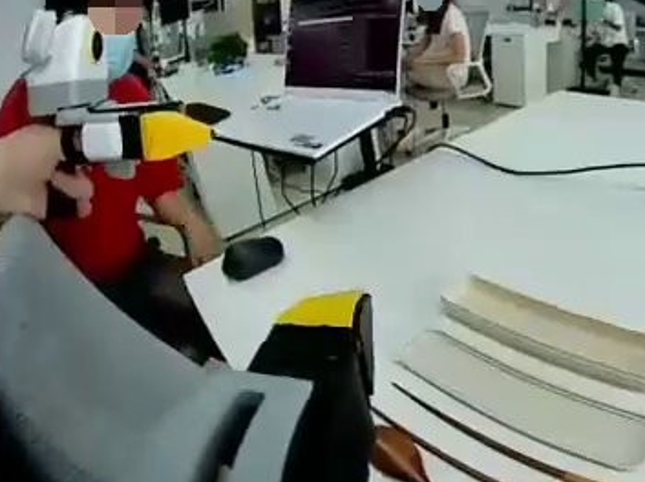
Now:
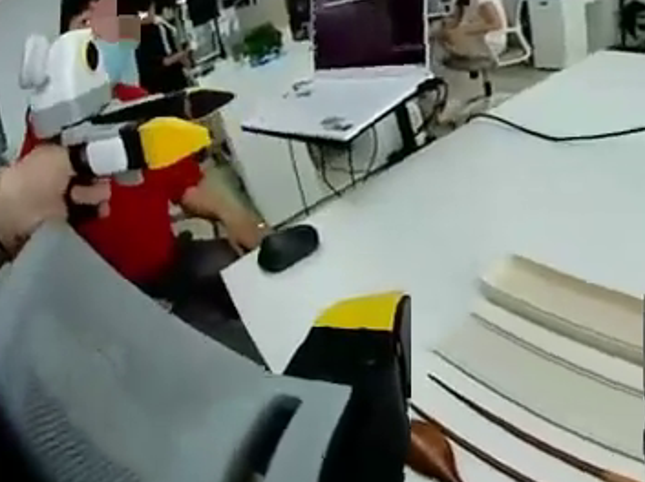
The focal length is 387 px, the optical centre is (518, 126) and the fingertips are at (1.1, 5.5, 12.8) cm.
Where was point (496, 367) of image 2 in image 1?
[459, 379]
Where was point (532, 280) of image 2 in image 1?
[493, 301]
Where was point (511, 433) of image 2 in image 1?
[474, 438]
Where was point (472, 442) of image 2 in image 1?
[437, 446]
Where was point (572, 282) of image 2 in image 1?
[533, 303]
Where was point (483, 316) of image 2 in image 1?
[446, 332]
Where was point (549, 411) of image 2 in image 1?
[510, 419]
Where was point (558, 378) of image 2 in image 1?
[519, 390]
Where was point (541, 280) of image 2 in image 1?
[502, 301]
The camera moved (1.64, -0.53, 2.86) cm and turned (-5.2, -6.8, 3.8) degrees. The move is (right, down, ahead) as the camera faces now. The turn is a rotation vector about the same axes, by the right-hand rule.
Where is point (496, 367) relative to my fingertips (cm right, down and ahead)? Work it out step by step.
Match in image 1: (459, 379)
Lens distortion: too large to triangulate
Estimated depth ≈ 28.5 cm
Right of the camera ≈ -1.9 cm
Down from the camera ≈ 20.8 cm
From the fingertips = (right, down, depth) - fingertips = (-1.9, 20.8, 28.5) - (1.1, 5.5, 12.8) = (-3.0, 15.3, 15.7) cm
Would closing now pinch that exact spot? no
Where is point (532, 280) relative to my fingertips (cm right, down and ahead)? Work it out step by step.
Match in image 1: (493, 301)
Lens distortion: too large to triangulate
Estimated depth ≈ 36.5 cm
Right of the camera ≈ 1.4 cm
Down from the camera ≈ 15.4 cm
From the fingertips = (right, down, depth) - fingertips = (1.4, 15.4, 36.5) - (1.1, 5.5, 12.8) = (0.3, 9.9, 23.7) cm
Would closing now pinch that exact spot? no
